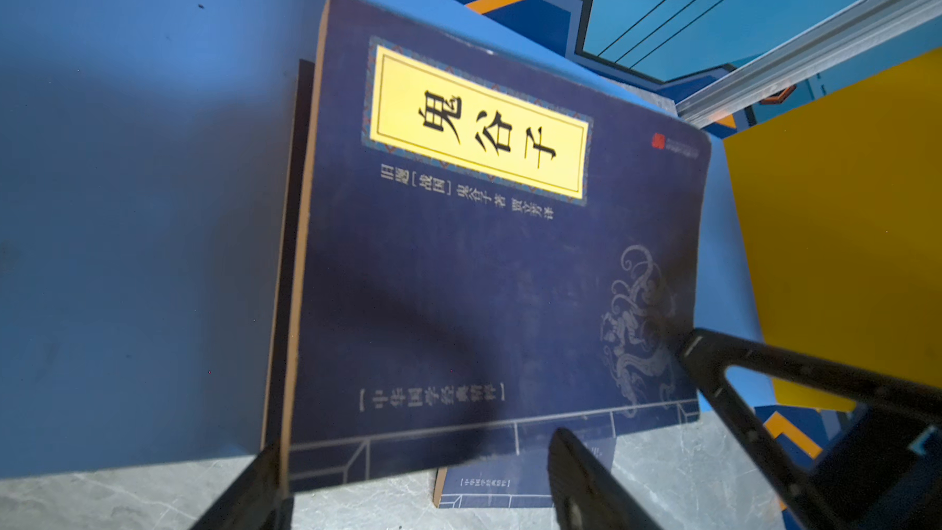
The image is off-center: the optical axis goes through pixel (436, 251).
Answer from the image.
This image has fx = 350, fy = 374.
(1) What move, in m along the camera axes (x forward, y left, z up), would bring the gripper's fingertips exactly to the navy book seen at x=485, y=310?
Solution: (0.025, -0.021, 0.031)
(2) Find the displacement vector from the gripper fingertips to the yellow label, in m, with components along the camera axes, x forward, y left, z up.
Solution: (0.023, -0.006, 0.092)
